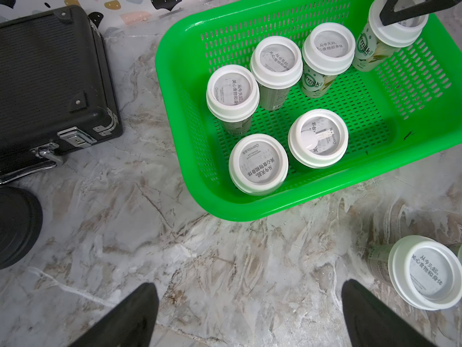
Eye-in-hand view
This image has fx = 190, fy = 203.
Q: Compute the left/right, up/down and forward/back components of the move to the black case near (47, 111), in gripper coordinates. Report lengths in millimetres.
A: 273 mm left; 46 mm up; 212 mm forward
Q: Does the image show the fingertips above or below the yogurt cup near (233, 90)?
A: Below
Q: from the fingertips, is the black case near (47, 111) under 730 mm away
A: Yes
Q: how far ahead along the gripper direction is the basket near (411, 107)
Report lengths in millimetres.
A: Approximately 247 mm
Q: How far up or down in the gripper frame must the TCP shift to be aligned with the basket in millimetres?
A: 46 mm up
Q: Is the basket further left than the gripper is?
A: No
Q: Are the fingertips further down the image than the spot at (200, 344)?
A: No
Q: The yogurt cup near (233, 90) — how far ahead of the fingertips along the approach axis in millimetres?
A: Approximately 207 mm
